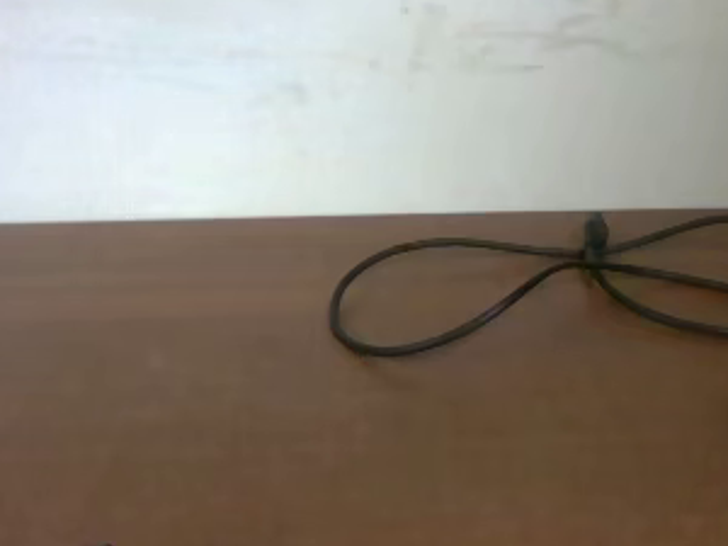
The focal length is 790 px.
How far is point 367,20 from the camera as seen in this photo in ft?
1.86

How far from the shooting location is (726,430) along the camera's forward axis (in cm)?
36.4

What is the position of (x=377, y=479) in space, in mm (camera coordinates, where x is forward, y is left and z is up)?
(362, -7, -94)

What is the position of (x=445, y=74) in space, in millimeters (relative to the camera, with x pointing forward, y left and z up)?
(579, -61, 145)

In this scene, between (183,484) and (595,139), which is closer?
(183,484)

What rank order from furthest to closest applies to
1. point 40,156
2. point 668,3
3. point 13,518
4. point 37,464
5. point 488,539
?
point 40,156
point 668,3
point 37,464
point 13,518
point 488,539

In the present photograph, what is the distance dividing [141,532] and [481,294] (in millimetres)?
249

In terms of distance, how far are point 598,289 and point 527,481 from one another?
19.1cm

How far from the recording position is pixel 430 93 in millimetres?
587

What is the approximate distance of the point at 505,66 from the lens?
0.57 m

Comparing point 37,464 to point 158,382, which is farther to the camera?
point 158,382

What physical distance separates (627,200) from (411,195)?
173 millimetres

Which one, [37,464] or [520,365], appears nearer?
[37,464]

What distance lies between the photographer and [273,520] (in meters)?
0.35

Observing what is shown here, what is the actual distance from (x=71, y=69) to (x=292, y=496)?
383 millimetres

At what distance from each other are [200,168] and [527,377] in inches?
12.81

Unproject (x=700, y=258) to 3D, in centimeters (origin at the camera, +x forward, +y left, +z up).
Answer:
(52.9, -23.9, 1.1)

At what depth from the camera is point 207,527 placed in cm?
34.6

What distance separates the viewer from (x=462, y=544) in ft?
1.05

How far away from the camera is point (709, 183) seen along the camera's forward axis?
1.965 ft

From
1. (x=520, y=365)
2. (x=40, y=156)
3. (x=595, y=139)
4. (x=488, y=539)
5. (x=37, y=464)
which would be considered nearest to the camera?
(x=488, y=539)

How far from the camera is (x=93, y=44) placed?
0.59m

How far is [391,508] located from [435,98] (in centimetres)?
34.0
